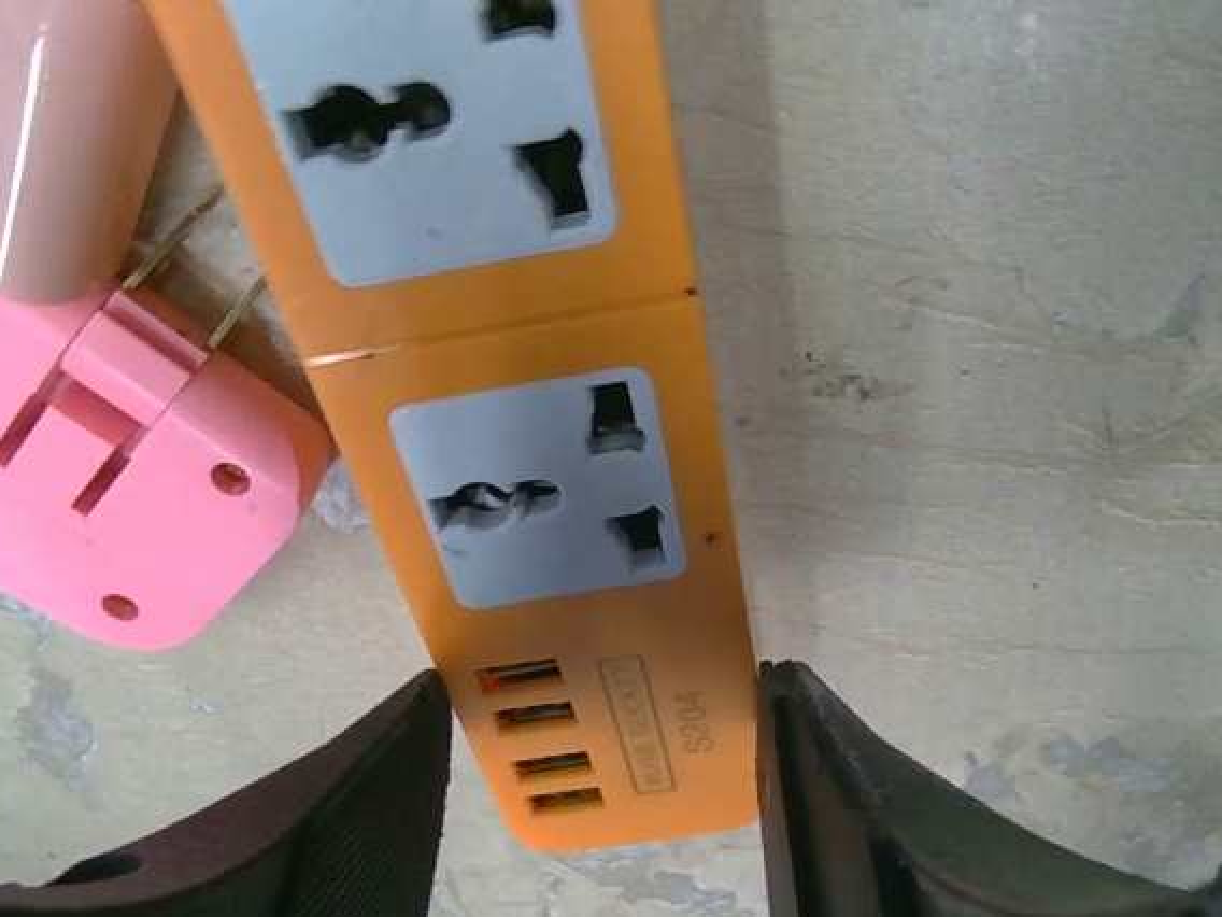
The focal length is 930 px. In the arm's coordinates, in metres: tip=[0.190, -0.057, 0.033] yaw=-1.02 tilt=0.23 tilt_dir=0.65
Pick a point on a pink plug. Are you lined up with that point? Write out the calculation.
Pink plug: pixel (41, 435)
Where the gripper would land: (618, 676)
Offset right in the picture ≈ -0.083 m
Offset up in the picture ≈ 0.038 m
Picture right, in the arm's axes = (cos(yaw), sin(yaw)) = (cos(-1.02), sin(-1.02)) = (0.523, -0.852)
Picture up, in the arm's axes = (-sin(yaw), cos(yaw)) = (0.852, 0.523)
Move = offset right * picture right + offset up * picture up = -0.083 * (0.523, -0.852) + 0.038 * (0.852, 0.523) = (-0.011, 0.091) m
Target = tip + move = (0.190, -0.057) + (-0.011, 0.091) = (0.179, 0.034) m
Length of the move = sqrt((-0.011)^2 + 0.091^2) = 0.092 m
Lined up (within 0.02 m)? 0.092 >= 0.02, so no
